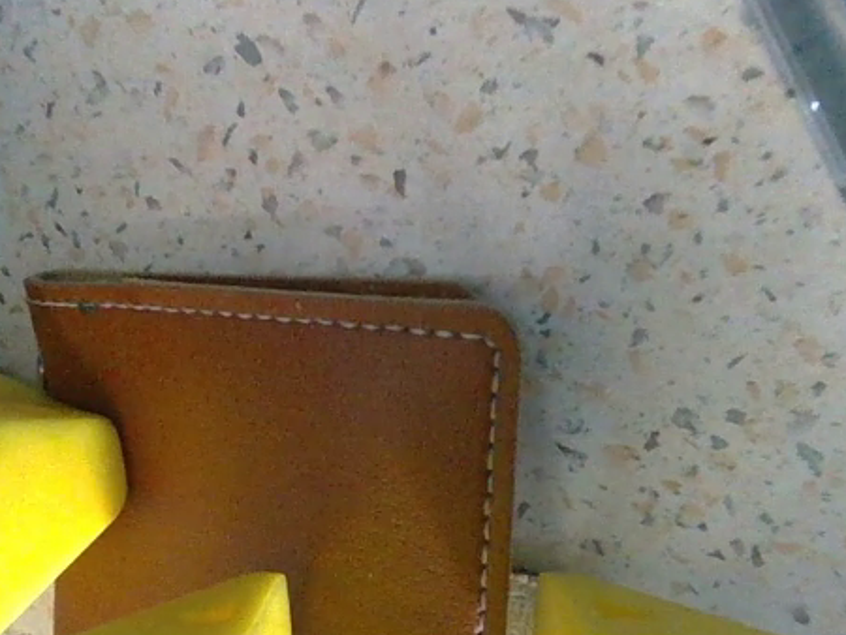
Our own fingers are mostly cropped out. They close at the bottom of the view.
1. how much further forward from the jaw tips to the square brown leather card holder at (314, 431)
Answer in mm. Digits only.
17
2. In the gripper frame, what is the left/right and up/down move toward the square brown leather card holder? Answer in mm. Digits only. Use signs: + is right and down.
(-13, -16)
